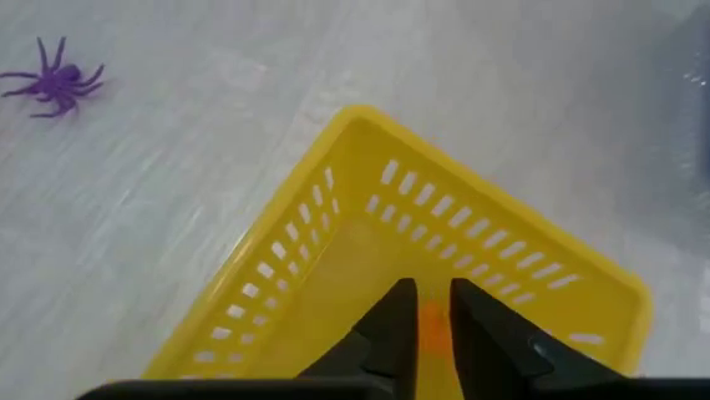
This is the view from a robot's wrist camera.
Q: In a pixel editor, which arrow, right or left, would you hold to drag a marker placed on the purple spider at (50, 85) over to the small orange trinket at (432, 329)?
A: right
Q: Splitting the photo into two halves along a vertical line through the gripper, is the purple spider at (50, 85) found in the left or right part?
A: left
